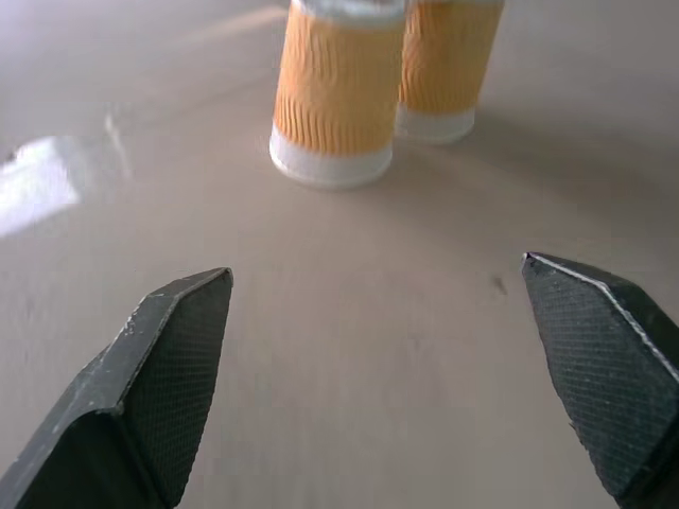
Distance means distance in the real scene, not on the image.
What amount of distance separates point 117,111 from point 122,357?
25.7 centimetres

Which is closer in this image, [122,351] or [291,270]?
[122,351]

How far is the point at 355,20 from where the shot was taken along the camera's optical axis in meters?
0.184

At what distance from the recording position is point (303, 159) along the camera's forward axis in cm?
23.3

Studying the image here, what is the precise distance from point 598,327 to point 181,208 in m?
0.193

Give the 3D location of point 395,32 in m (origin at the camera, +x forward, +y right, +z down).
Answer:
(0.195, 0.026, -0.104)

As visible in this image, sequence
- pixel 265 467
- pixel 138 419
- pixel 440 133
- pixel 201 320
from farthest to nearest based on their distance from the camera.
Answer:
pixel 440 133
pixel 265 467
pixel 201 320
pixel 138 419

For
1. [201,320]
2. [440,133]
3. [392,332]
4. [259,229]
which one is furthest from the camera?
[440,133]

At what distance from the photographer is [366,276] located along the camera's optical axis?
0.196 m

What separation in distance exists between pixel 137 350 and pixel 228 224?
0.151m

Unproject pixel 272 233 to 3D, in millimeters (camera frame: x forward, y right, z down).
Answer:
(208, -33, -11)

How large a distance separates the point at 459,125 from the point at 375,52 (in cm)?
9.9

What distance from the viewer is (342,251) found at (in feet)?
0.670

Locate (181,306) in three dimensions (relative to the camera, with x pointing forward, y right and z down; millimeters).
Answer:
(75, -28, 9)

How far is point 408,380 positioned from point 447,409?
0.059 ft

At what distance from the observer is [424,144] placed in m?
0.260

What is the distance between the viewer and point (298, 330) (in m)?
0.170

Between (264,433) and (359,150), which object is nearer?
(264,433)

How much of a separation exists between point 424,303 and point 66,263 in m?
0.160

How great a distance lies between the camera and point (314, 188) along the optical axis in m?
0.231

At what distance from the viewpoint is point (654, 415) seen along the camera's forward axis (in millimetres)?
62

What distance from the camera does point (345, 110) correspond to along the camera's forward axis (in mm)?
213

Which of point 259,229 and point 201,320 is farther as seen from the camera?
point 259,229
